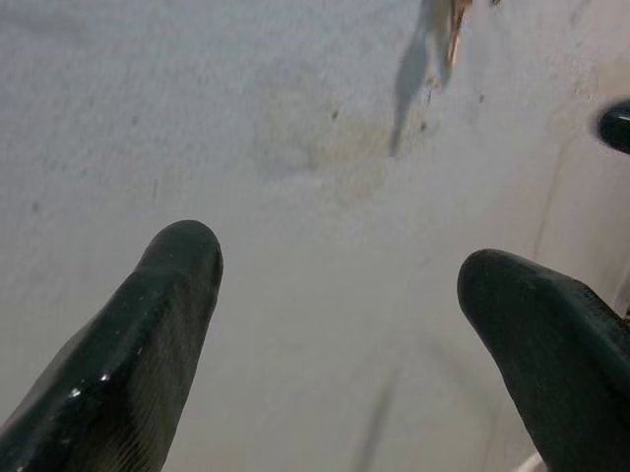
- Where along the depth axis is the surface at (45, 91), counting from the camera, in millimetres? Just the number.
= 127
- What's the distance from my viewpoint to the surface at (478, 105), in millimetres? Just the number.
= 242
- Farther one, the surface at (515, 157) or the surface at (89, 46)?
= surface at (515, 157)
